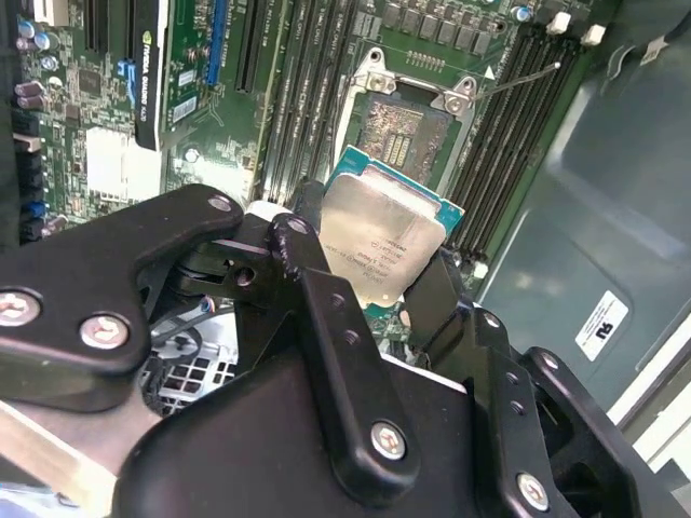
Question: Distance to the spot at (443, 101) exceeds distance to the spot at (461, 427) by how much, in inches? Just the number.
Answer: 6.6

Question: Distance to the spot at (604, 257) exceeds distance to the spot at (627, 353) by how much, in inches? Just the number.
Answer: 1.2

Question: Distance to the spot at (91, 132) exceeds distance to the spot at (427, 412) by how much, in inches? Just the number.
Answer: 6.7

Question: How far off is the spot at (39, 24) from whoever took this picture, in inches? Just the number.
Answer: 9.0

